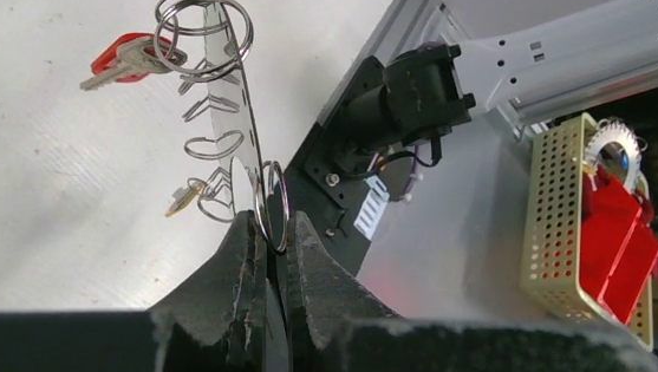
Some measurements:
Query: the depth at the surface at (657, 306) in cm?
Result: 229.5 centimetres.
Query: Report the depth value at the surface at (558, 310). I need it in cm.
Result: 74.0 centimetres.
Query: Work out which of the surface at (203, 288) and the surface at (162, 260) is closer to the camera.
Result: The surface at (203, 288).
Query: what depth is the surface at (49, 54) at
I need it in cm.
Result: 37.4 centimetres.
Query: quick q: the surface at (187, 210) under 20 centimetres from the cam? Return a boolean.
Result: False
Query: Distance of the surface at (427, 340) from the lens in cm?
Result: 3.4 centimetres.
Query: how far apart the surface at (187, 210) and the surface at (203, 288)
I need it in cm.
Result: 35.6 centimetres.
